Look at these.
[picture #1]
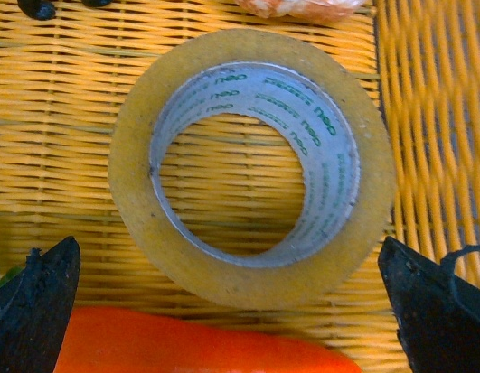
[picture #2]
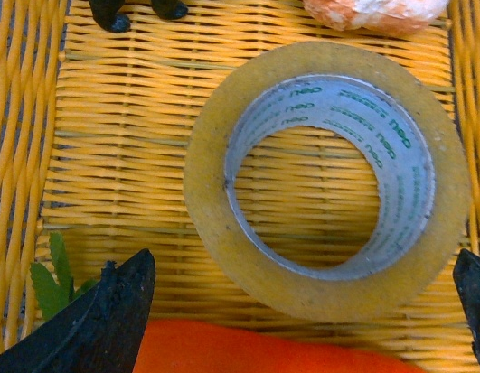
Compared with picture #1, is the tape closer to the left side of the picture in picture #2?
No
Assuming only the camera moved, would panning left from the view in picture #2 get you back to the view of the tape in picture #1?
No
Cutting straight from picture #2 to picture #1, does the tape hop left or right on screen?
Left
